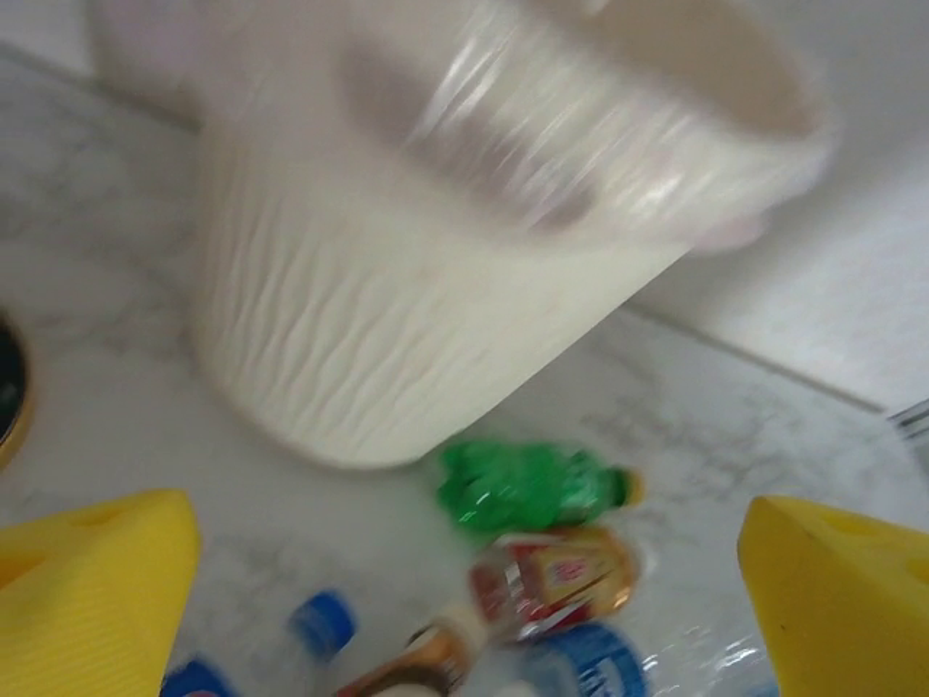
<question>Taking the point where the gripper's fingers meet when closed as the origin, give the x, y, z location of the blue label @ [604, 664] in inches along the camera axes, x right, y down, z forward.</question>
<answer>(3.1, 5.8, 8.6)</answer>
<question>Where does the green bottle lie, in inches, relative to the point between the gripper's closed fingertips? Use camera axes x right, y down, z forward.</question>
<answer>(1.0, 2.3, 10.4)</answer>
